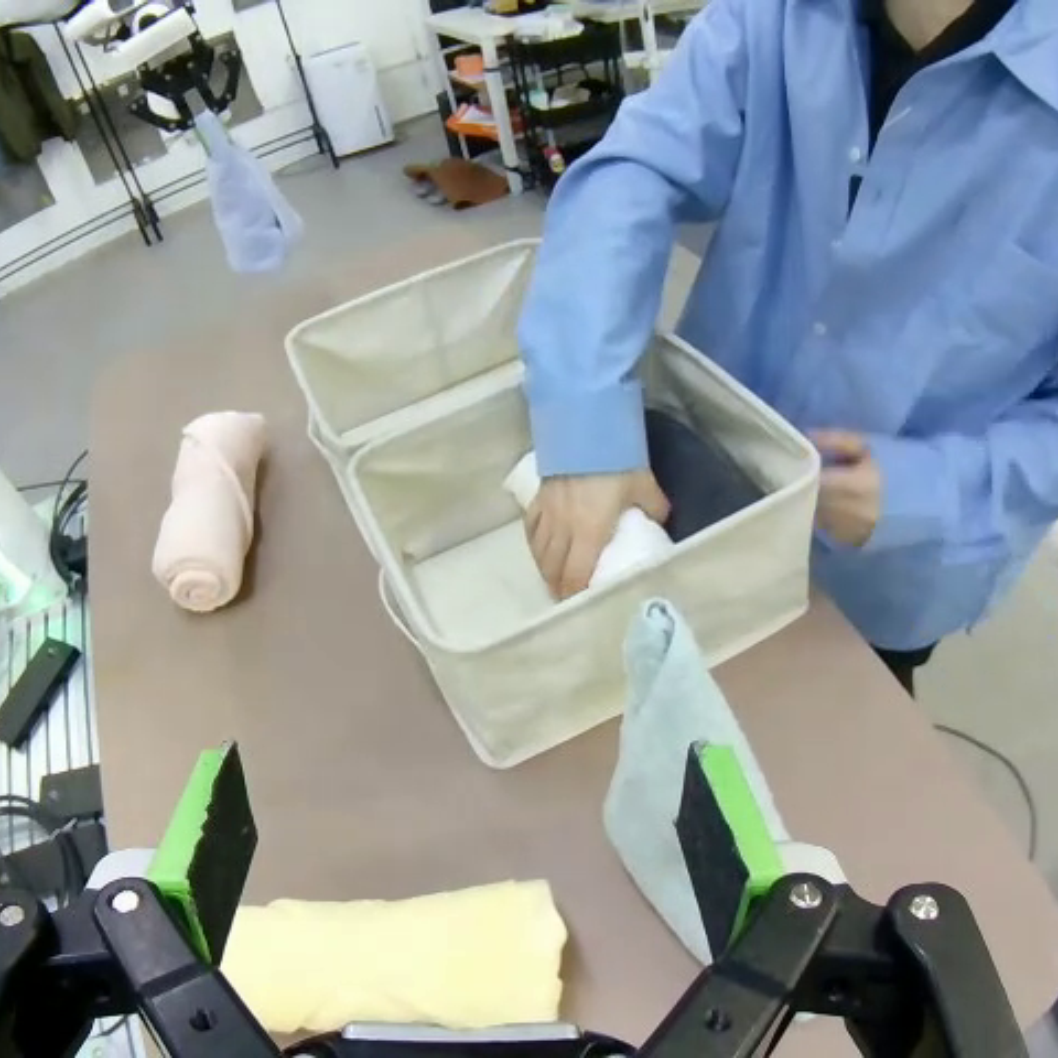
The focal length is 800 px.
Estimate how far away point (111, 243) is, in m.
3.93
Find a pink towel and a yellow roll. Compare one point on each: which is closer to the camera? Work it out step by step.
Pink towel: at (210, 523), depth ≈ 68.4 cm
Yellow roll: at (459, 959), depth ≈ 39.9 cm
Compare the depths: 39.9 < 68.4
Closer to the camera: yellow roll
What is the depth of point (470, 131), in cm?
314.8
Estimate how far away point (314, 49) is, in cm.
355.7
